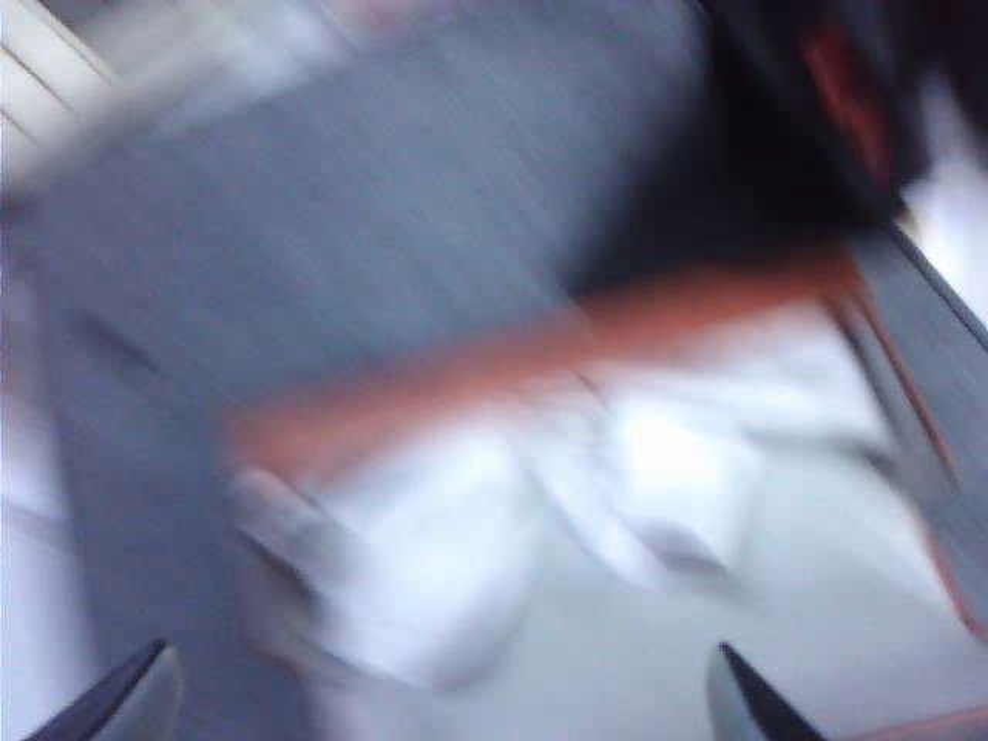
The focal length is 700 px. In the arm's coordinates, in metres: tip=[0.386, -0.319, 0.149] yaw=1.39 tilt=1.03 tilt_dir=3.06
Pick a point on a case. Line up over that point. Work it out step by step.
Case: pixel (465, 372)
Spot straight below the gripper: (522, 709)
Gap right in the image ≈ -0.010 m
Gap up in the image ≈ 0.071 m
Image right, in the arm's axes = (cos(yaw), sin(yaw)) = (cos(1.39), sin(1.39)) = (0.180, 0.984)
Image up, in the arm's axes = (-sin(yaw), cos(yaw)) = (-0.984, 0.180)
Move = gap right · image right + gap up · image up = -0.010 · (0.180, 0.984) + 0.071 · (-0.984, 0.180) = (-0.072, 0.003) m
Goal = tip + move = (0.386, -0.319) + (-0.072, 0.003) = (0.314, -0.316) m
Length of the move = √((-0.072)² + 0.003²) = 0.072 m
Lined up already (within 0.02 m)? 0.072 ≥ 0.02, so no
